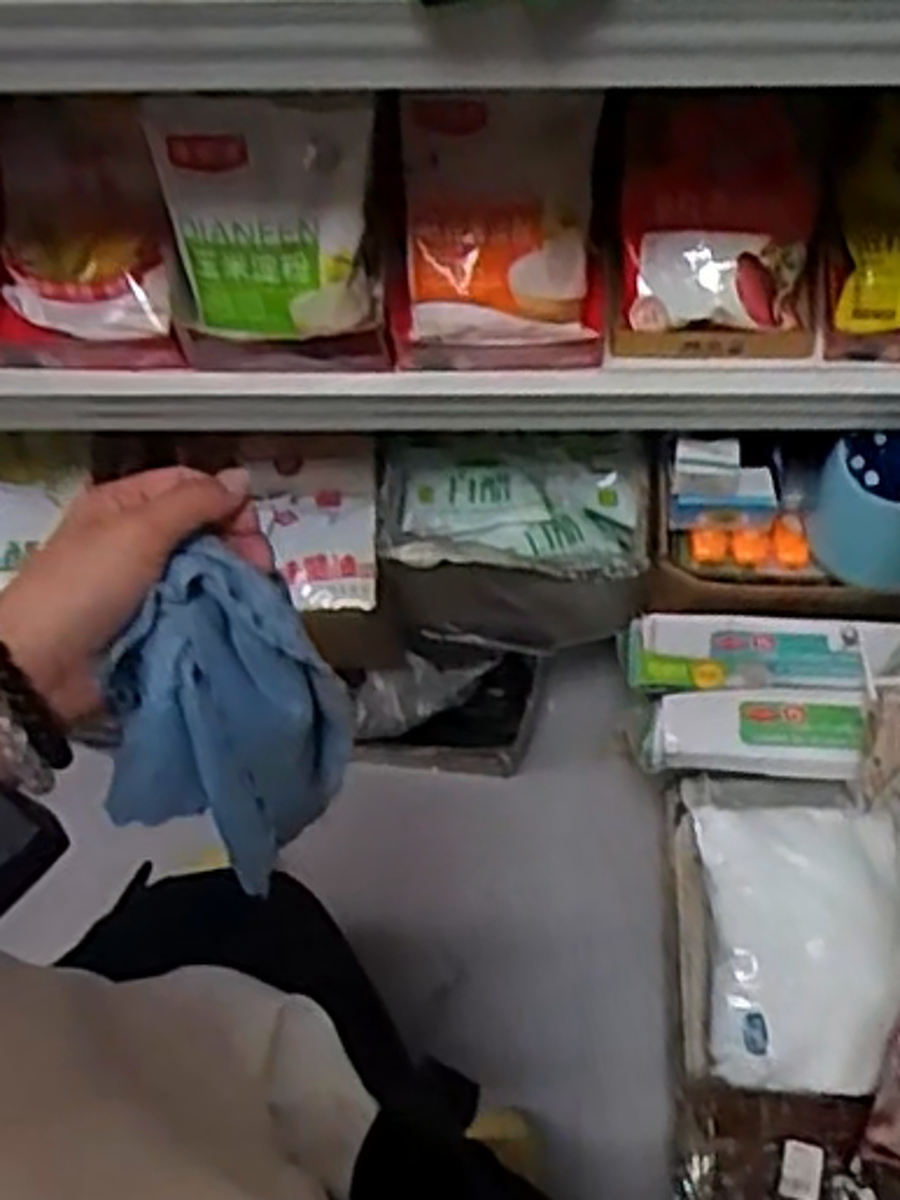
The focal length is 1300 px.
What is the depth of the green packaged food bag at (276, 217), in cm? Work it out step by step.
Opposite edges: (260, 97), (260, 341)
True size ≈ 16.5 cm
Size in pixels = 341 − 97 = 244 px
Distance from the camera = focal length × true size ÷ size in pixels = 1300 × 16.5 ÷ 244 = 87.9 cm
